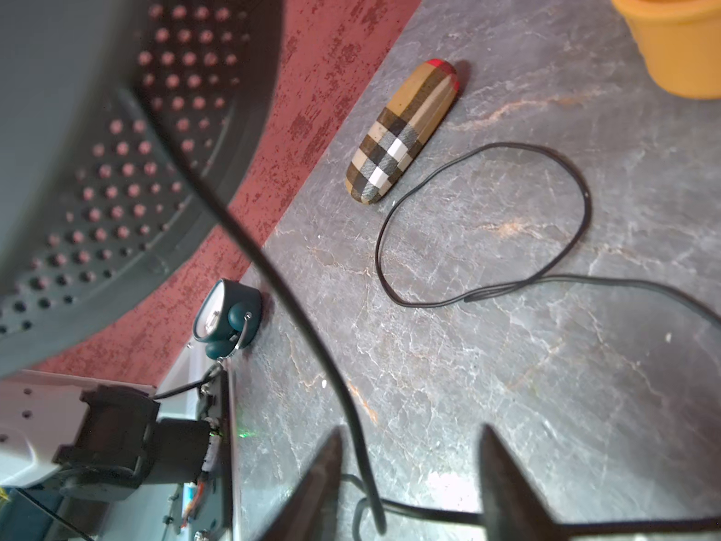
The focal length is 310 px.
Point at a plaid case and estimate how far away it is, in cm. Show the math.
Location: (408, 121)
Edge pixels: (379, 115), (422, 146)
Apparent size = √((422 − 379)² + (146 − 115)²) = 53 px
True size ≈ 5.7 cm
Distance = focal length × true size ÷ apparent size = 310 × 5.7 ÷ 53 = 33.3 cm
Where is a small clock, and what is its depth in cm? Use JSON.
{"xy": [229, 313], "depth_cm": 40.4}
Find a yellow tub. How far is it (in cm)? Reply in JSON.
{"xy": [718, 49], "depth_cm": 13.4}
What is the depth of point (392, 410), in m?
0.23
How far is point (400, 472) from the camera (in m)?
0.21
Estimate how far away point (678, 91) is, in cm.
16.7
